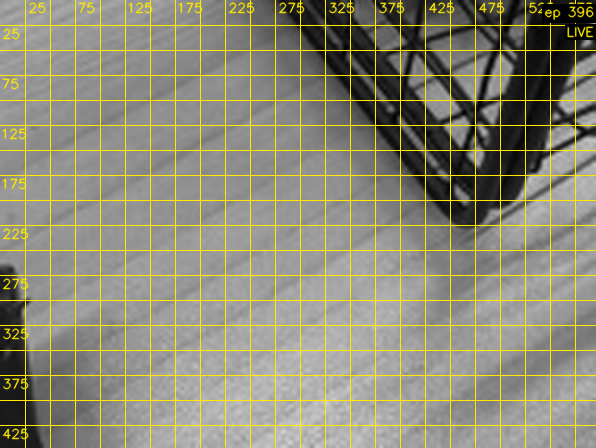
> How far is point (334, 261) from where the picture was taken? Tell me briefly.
I'd estimate 10.9 cm.
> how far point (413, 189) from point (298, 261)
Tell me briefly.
I get 2.0 cm.
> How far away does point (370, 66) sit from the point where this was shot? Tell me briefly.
The camera is 12.0 cm from point (370, 66).
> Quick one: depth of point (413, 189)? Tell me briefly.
About 11.4 cm from the camera.
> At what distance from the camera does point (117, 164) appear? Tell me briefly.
About 11.8 cm.
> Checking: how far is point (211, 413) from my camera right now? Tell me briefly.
About 10.0 cm.
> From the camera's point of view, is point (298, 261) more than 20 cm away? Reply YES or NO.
NO.
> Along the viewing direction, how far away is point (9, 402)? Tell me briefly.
It's about 8.0 cm away.
